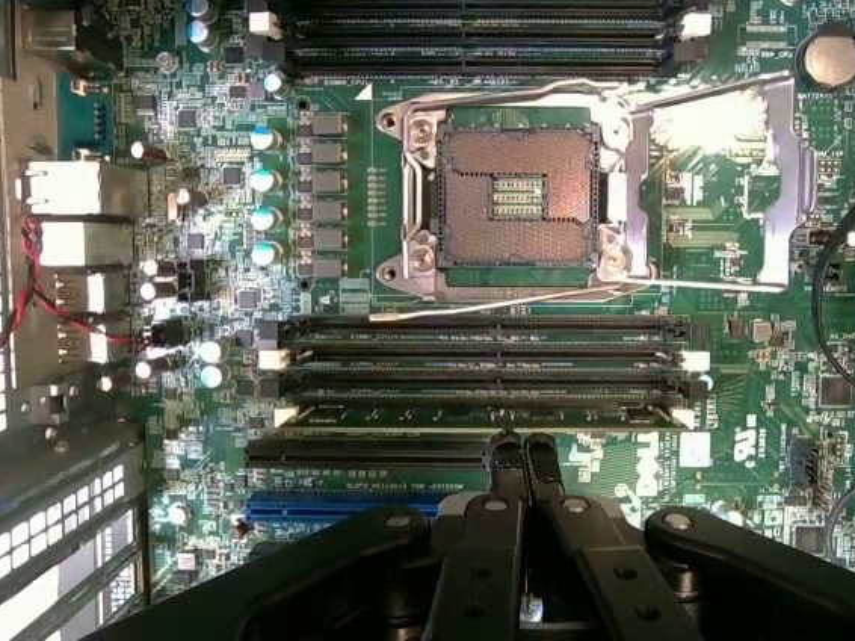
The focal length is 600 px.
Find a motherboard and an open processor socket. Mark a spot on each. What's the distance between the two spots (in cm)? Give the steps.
Motherboard: pixel (753, 416), depth: about 22.4 cm
Open processor socket: pixel (518, 204), depth: about 21.8 cm
Offset in the image plane: about 11.9 cm
Depth offset = 22.4 - 21.8 = 0.6 cm
Distance = sqrt(offset in the image plane^2 + depth offset^2) = sqrt(11.9^2 + 0.6^2) = 11.9 cm
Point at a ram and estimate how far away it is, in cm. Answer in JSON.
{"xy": [481, 411], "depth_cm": 22.2}
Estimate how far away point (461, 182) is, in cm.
21.7
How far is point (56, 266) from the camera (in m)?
0.198
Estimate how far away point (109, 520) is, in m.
0.206
